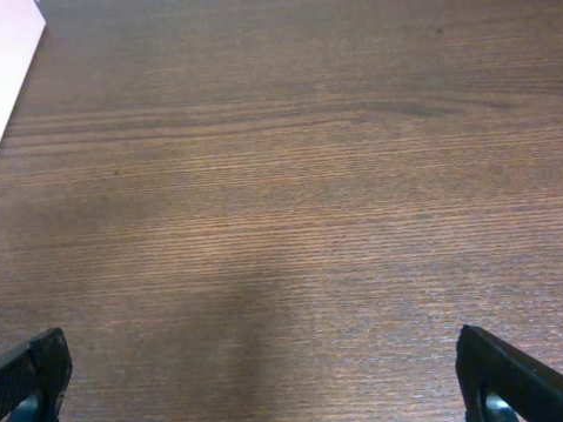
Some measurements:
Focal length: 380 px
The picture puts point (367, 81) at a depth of 270 millimetres.
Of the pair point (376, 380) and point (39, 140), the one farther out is point (39, 140).
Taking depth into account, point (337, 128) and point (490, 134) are 94 millimetres apart.
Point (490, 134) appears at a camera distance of 245 millimetres.
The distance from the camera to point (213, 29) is 302 millimetres.
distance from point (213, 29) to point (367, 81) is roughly 131 millimetres
